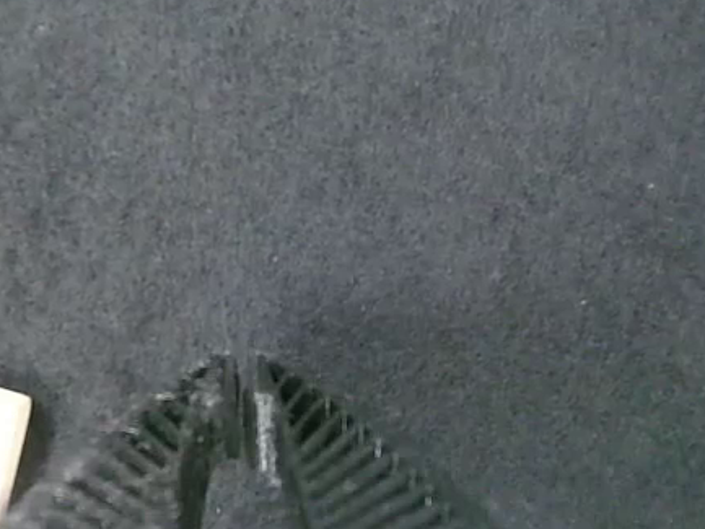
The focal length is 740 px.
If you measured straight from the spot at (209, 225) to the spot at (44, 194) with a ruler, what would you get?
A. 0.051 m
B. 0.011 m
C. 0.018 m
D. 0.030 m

D

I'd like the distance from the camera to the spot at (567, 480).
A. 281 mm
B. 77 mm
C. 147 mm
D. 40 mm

C

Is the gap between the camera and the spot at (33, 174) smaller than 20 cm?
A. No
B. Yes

B

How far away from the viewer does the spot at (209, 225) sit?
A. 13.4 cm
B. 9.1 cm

A

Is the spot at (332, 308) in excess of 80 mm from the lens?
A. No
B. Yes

B

